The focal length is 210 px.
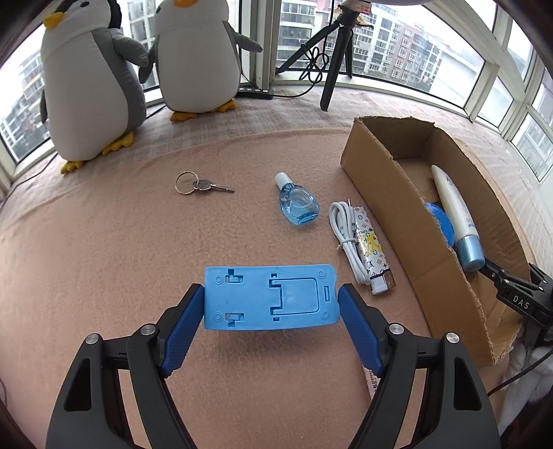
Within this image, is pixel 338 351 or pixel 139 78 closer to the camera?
pixel 338 351

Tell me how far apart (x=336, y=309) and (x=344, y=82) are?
0.46 meters

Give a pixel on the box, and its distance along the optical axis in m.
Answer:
[391,180], 0.151 m

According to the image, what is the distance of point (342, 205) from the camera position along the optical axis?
17.3 centimetres

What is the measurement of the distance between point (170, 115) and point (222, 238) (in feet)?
0.82

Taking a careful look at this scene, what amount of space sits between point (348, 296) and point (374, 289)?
0.07 metres

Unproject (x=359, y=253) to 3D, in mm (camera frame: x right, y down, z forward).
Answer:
(73, 20, 166)

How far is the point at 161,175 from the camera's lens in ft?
0.67

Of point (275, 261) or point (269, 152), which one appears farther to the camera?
point (269, 152)

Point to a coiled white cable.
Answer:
(346, 235)

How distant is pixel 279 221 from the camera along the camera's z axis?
183 mm

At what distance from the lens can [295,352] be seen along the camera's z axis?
12.9 centimetres

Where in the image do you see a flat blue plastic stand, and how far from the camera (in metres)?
[270,297], 0.109 metres

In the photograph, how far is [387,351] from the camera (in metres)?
0.06

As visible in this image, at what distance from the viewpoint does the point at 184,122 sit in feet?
0.87

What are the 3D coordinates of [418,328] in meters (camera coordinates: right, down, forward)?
(0.125, 0.085, 0.136)

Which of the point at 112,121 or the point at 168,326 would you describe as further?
the point at 112,121

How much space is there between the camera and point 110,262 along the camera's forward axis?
0.496ft

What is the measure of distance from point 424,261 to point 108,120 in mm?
389

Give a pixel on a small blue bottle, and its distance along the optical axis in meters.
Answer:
[297, 204], 0.173 meters

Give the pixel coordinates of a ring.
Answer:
(204, 187)

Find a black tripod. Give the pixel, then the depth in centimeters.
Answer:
[335, 59], 24.4 centimeters

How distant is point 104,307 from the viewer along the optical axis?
0.13 m
